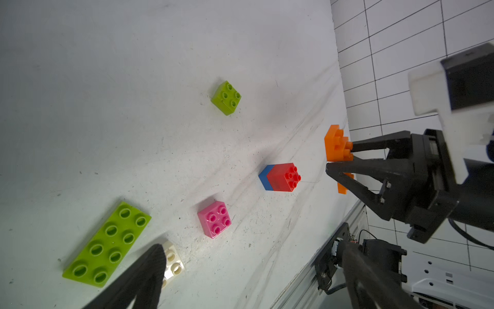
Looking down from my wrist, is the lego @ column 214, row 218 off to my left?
Yes.
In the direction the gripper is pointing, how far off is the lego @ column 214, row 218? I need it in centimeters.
Around 10.0 centimeters.
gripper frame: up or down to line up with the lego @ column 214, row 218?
Down.
